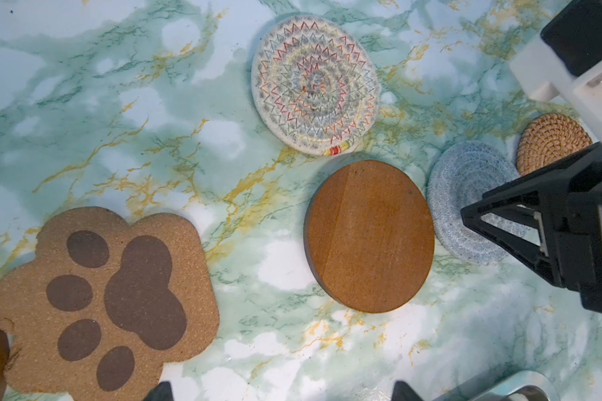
From the camera's viewpoint, should the scuffed brown disc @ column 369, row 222 be moved left or right to close the sideways gap to the grey-blue crocheted round?
Answer:
right
If the arm must approach the scuffed brown disc from the side without crossing over the grey-blue crocheted round in the image, should it come from the left or right?
Answer:
left
